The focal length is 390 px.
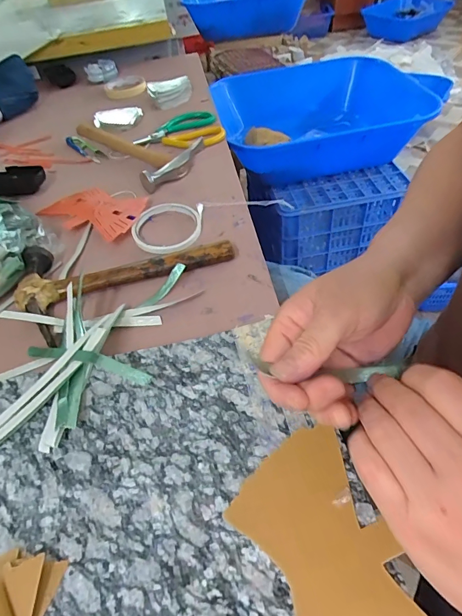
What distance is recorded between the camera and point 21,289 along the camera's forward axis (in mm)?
406

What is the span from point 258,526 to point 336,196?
1.005m

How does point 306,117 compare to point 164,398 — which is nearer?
point 164,398

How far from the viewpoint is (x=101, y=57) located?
0.895m

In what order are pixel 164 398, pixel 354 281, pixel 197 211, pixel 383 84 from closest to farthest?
pixel 354 281, pixel 164 398, pixel 197 211, pixel 383 84

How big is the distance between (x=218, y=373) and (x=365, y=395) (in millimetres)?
133

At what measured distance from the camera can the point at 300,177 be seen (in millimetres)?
1135

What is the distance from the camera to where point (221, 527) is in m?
0.255

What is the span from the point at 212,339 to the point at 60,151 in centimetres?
51.8

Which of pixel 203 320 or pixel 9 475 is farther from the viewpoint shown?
pixel 203 320

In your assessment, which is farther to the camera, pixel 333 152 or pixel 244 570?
pixel 333 152

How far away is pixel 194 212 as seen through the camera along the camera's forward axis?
1.659ft

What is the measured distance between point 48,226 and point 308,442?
42.6cm

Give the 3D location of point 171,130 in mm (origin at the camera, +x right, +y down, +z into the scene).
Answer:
(-104, -309, 673)

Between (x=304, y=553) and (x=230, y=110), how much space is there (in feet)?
4.185

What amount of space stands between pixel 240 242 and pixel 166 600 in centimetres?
35.5

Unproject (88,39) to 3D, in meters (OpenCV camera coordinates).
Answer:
(-0.314, -0.590, 0.848)

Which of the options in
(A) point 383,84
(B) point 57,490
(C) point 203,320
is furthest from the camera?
(A) point 383,84

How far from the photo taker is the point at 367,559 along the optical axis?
23.6 cm

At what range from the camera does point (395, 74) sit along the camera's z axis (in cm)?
127.0

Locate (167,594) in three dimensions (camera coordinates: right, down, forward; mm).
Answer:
(-38, 173, 233)

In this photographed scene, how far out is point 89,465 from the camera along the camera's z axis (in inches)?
11.37

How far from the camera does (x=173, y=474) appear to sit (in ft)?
0.918
